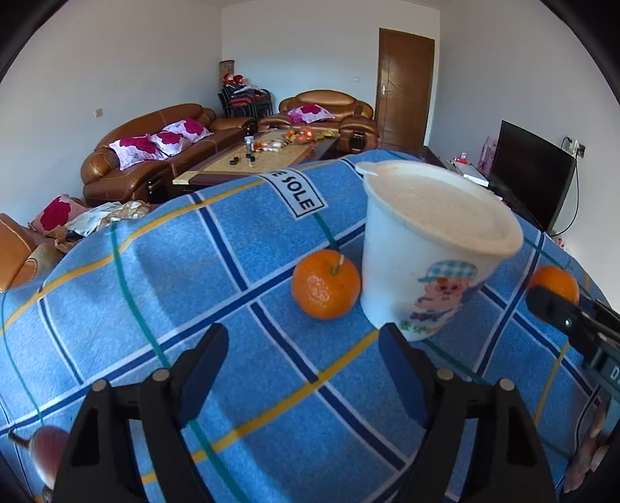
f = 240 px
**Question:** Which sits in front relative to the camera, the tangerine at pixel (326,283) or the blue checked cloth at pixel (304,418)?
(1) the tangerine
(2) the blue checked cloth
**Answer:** 2

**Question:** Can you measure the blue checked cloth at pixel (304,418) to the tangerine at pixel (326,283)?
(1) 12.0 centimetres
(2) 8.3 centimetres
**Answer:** 2

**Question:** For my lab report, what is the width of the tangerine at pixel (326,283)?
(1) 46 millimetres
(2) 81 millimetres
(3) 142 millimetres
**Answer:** 1

